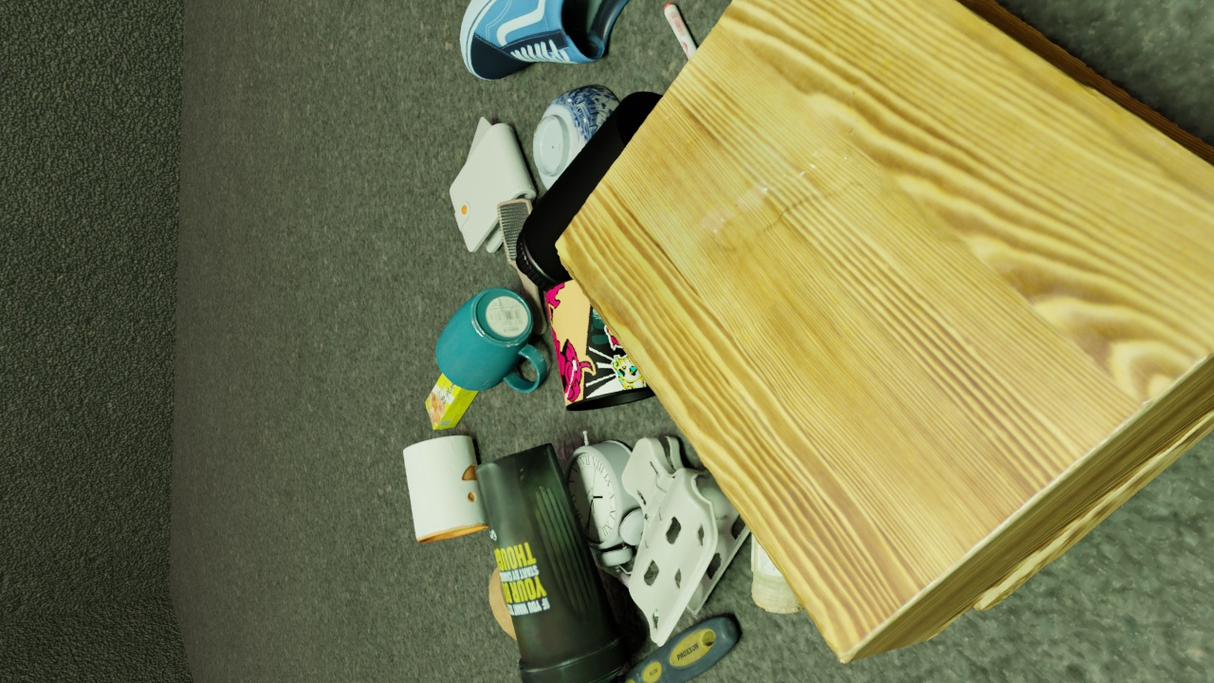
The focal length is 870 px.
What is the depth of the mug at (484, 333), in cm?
86.8
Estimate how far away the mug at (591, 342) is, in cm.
73.3
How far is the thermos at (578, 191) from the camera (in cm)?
70.8
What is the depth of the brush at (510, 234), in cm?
85.5
